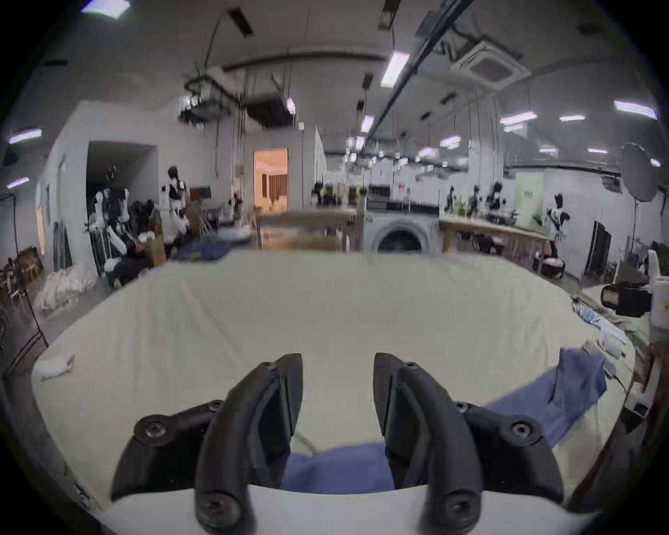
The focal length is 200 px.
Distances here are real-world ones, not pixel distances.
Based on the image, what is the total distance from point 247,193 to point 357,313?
21.593 ft

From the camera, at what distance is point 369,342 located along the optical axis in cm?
37.2

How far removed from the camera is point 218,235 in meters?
3.377

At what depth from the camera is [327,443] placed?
181 mm

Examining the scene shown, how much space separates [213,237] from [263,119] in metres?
3.535

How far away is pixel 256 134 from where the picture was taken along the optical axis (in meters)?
5.132

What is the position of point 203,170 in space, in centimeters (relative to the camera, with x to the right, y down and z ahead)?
(-378.0, -281.0, 447.3)

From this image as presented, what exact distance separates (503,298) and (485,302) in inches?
4.17

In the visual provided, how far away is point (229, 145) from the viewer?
4.577 meters

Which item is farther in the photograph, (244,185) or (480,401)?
(244,185)

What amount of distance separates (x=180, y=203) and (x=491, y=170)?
835.6 centimetres

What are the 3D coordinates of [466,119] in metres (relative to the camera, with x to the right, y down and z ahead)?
(4.752, -5.357, 4.756)

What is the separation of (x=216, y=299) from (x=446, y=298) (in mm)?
672

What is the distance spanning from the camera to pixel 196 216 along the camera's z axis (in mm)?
3615

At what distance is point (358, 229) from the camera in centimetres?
147.7

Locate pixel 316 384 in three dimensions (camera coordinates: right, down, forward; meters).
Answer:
(-0.028, 0.181, 0.273)

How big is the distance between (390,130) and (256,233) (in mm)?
8096

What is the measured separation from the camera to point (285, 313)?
1.507ft

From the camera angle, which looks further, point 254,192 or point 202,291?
point 254,192

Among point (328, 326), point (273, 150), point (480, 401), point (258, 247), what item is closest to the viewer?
point (480, 401)

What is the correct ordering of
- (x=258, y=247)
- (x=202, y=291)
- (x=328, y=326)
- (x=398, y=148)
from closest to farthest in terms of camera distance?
(x=328, y=326) < (x=202, y=291) < (x=258, y=247) < (x=398, y=148)

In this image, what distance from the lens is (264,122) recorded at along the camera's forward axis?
14.657 feet

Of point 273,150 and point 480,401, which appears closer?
point 480,401
